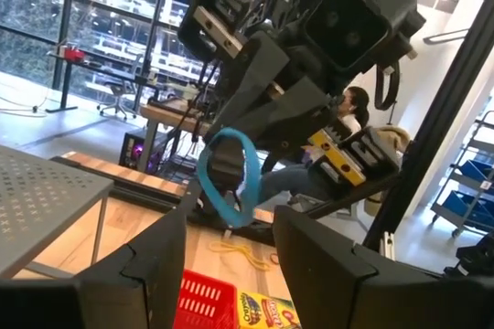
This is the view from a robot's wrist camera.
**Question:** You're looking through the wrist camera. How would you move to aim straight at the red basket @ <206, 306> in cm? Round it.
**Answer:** Left: 1 centimetre and down: 25 centimetres

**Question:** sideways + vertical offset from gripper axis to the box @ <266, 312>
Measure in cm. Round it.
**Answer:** Right: 8 centimetres and down: 29 centimetres

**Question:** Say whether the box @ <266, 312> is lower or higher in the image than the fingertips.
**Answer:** Lower

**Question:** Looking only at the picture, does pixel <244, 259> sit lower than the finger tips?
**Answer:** Yes

